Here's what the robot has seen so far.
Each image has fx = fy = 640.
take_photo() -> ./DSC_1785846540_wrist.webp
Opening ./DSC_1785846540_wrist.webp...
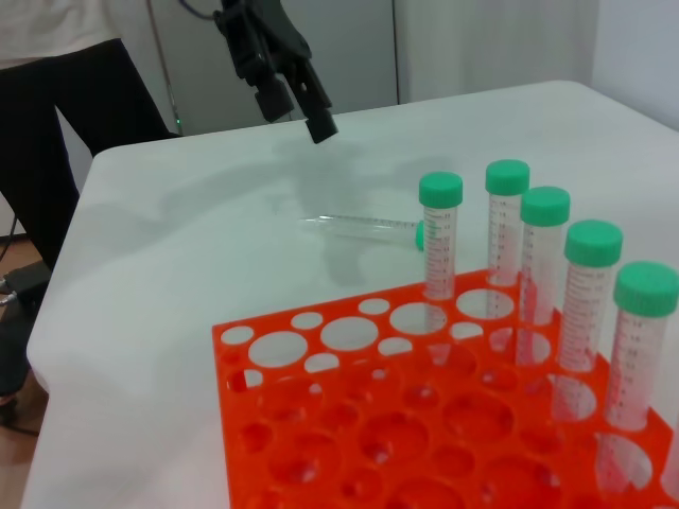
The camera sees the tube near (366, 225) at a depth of 56.1 cm.
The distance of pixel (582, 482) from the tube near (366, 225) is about 32.9 cm.
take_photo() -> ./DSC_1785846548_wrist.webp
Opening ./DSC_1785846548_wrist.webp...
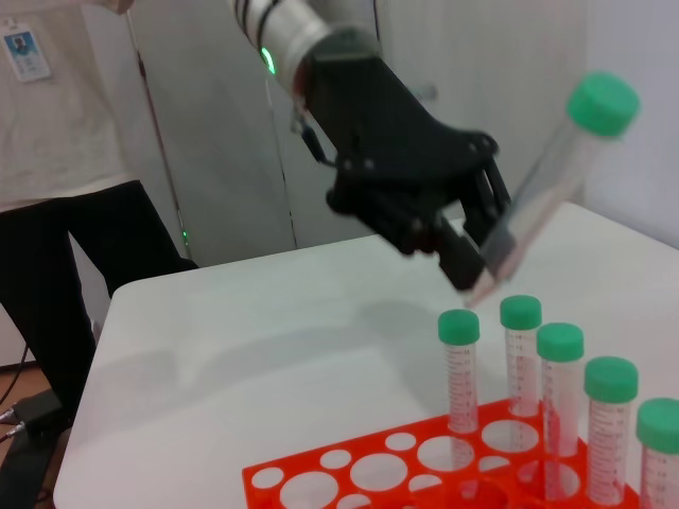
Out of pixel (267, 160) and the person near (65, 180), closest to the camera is the person near (65, 180).
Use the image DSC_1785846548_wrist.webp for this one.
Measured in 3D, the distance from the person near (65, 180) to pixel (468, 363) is 125.5 cm.
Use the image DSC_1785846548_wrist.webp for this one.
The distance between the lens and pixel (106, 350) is 62.7 cm.
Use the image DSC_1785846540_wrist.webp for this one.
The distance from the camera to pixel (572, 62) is 90.7 cm.
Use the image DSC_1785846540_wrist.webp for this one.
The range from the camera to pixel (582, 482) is 26.5 cm.
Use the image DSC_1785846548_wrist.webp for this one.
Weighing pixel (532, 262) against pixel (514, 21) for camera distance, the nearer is pixel (532, 262).
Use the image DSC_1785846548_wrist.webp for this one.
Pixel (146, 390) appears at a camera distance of 55.4 cm.
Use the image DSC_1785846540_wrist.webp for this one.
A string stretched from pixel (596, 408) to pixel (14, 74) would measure 137.5 cm.
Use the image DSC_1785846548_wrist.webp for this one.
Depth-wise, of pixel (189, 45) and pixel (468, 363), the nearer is pixel (468, 363).
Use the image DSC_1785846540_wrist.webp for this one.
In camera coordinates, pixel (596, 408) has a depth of 27.9 cm.
